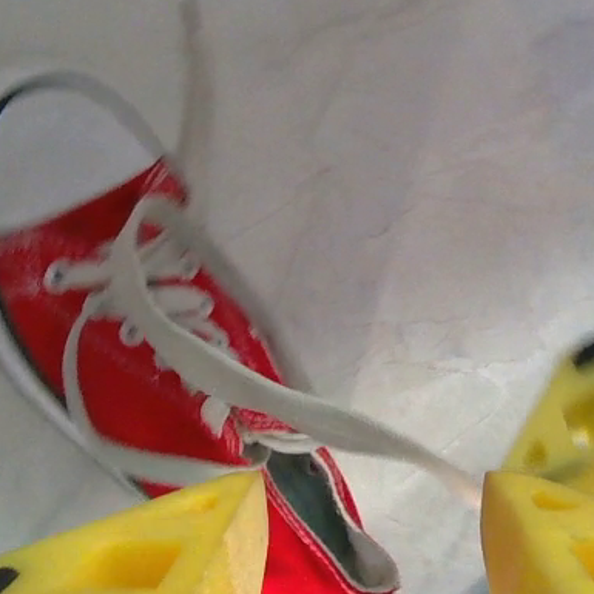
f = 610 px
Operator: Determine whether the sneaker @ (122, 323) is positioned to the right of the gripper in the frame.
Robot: No.
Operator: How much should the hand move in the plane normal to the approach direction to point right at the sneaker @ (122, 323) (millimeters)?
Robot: 91mm to the left, then 41mm down.
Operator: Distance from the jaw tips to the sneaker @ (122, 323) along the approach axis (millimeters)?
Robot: 124mm.
